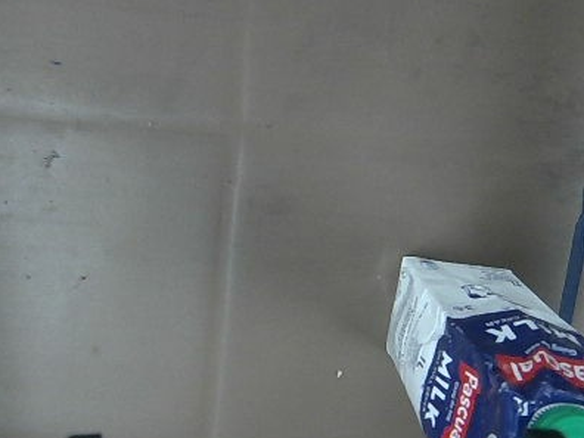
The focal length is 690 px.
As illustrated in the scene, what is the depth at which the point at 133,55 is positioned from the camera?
1.393 feet

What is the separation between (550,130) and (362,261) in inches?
5.84

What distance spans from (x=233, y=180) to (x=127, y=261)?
0.090 meters

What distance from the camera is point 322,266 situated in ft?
1.517

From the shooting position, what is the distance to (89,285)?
1.495ft

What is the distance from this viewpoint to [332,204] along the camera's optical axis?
45.4 cm

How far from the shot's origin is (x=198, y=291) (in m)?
0.461

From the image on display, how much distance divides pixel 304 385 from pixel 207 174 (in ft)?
0.532

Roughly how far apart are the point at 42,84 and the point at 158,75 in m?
0.074

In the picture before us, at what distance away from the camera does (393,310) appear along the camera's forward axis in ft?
1.533

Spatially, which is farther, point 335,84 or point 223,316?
point 223,316

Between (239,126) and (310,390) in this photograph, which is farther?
(310,390)

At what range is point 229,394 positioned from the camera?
1.570 feet

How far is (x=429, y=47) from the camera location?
1.426 ft

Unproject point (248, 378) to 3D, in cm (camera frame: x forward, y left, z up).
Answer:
(47.7, 3.0, -11.0)

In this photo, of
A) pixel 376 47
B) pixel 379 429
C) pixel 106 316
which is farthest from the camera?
pixel 379 429

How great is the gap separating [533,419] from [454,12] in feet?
0.831

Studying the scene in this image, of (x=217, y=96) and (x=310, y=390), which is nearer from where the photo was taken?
(x=217, y=96)

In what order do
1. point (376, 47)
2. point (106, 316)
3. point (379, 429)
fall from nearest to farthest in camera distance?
point (376, 47) < point (106, 316) < point (379, 429)

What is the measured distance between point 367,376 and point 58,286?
220 millimetres

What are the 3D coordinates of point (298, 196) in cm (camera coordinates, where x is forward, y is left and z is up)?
(45.1, -0.4, 1.5)

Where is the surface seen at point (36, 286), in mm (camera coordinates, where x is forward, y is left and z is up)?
(454, 172, -46)

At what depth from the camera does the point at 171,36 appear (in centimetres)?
42.3
